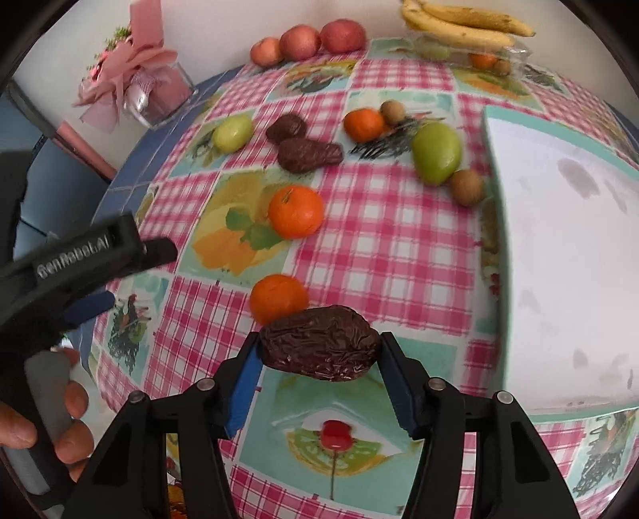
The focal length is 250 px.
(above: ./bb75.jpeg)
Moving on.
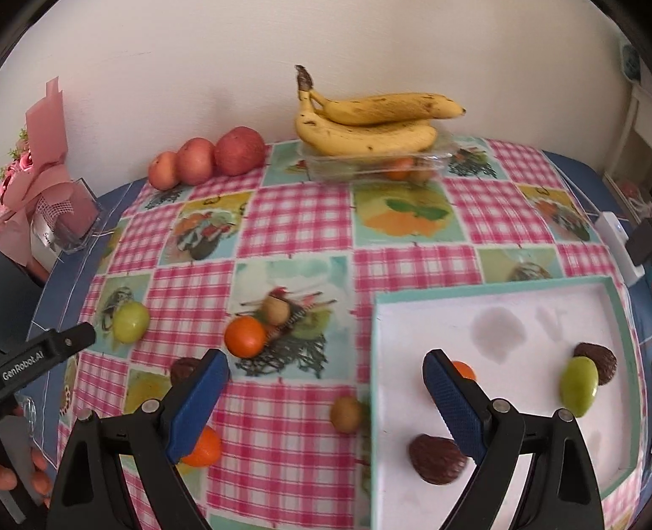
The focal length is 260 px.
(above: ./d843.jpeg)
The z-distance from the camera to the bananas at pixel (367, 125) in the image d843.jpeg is 0.289 meters.
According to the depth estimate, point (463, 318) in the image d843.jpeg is 0.195 meters from the camera.
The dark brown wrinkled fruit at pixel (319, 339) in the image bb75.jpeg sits 0.100 meters from the camera.
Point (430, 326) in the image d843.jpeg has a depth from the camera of 0.196 meters.
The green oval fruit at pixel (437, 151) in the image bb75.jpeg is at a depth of 0.135 meters.
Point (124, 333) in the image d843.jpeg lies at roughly 0.204 meters from the camera.
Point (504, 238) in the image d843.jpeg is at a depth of 0.229 meters.
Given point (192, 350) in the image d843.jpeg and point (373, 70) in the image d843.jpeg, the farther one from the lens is point (373, 70) in the image d843.jpeg.
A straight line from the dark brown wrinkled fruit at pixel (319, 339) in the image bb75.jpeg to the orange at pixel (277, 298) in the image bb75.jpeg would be 0.045 meters long.
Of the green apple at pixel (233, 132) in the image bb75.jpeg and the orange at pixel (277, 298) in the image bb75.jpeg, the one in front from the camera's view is the orange.
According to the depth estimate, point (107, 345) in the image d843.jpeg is 0.228 meters from the camera.
